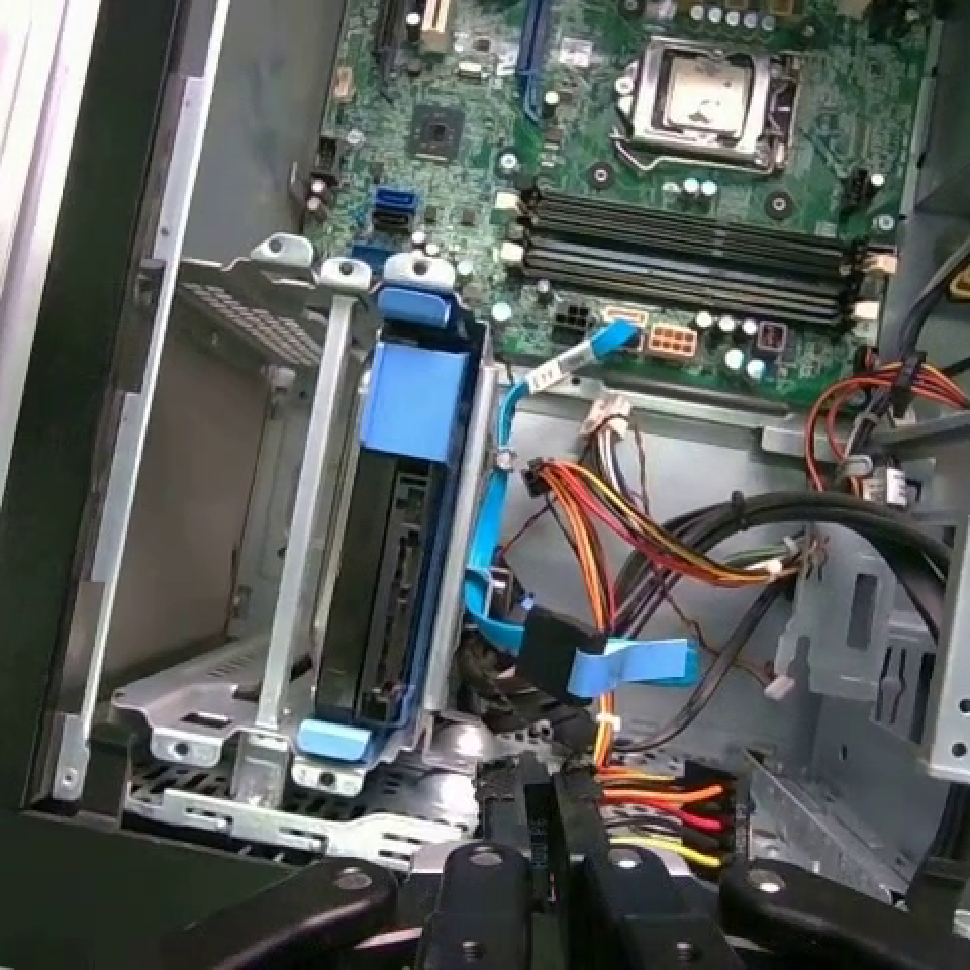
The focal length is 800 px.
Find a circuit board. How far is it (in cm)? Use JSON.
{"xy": [498, 106], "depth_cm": 34.4}
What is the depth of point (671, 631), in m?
0.346
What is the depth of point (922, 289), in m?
0.342
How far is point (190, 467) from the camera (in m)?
0.277
